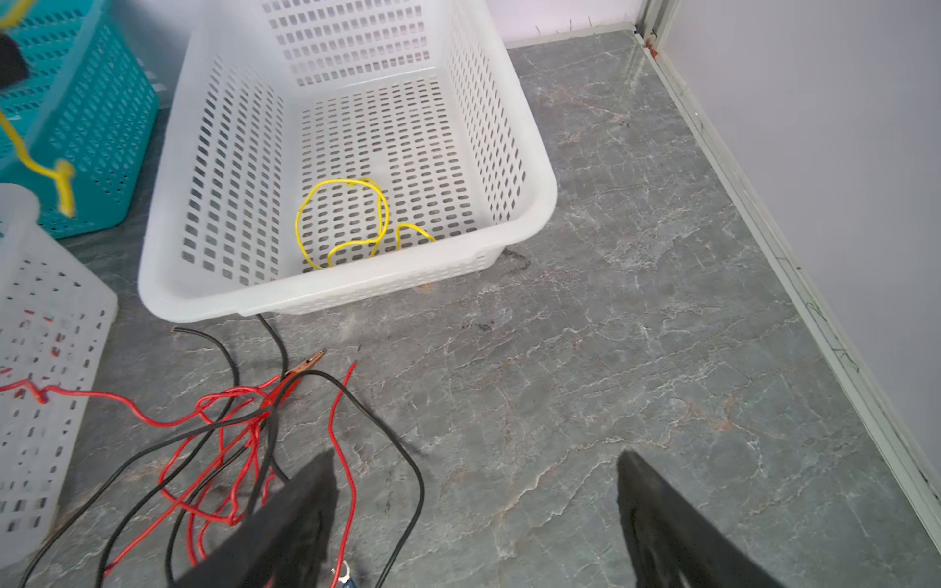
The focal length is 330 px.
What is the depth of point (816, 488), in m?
0.225
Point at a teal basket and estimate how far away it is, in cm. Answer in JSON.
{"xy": [96, 68], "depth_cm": 32.4}
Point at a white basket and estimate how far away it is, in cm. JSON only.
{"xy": [364, 88], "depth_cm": 40.6}
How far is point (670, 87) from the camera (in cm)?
39.9
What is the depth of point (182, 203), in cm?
22.6
